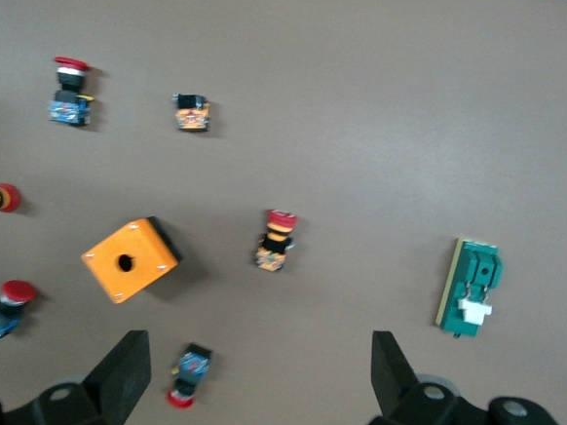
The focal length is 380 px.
camera-nearest of the spot at (168, 410) and the orange box at pixel (130, 259):
The orange box at pixel (130, 259)
3D distance between the orange box at pixel (130, 259) and the spot at (439, 251):
15.3 inches
the spot at (439, 251) depth (from camera):
19.2 inches
